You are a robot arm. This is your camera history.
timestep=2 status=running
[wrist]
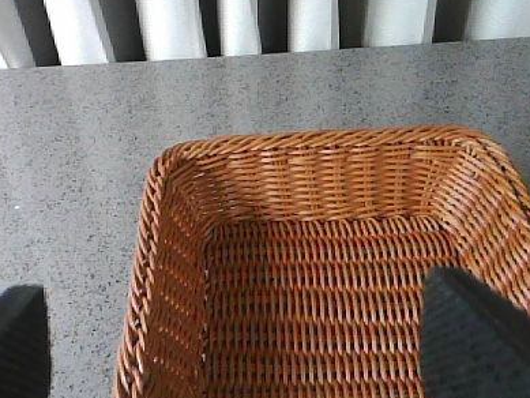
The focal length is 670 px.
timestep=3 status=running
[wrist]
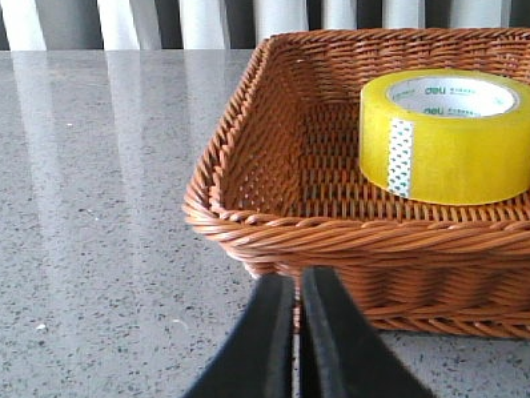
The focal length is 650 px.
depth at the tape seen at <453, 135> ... 0.356 m
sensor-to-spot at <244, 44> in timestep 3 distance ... 0.792 m
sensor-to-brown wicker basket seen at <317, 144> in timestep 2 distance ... 0.471 m
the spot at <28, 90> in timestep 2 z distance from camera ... 0.645 m
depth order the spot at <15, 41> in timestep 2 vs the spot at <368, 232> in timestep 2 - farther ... the spot at <15, 41> in timestep 2
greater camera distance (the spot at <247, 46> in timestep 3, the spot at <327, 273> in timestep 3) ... the spot at <247, 46> in timestep 3
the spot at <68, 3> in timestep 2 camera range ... 0.628 m
